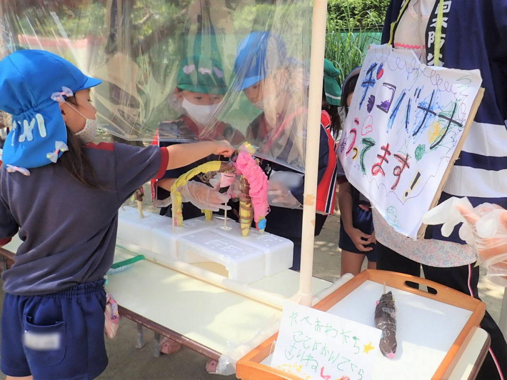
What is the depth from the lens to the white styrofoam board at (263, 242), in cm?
161.2
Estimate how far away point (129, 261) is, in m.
1.607
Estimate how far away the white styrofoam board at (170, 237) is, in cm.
173.2
